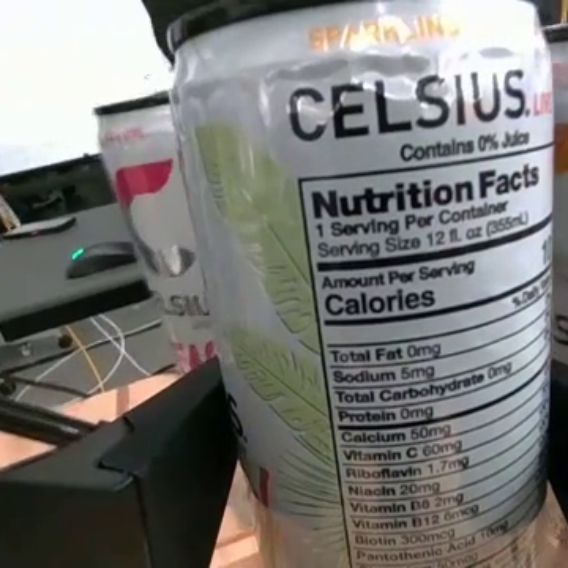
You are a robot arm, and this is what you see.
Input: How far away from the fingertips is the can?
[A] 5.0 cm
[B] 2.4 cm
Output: [A]
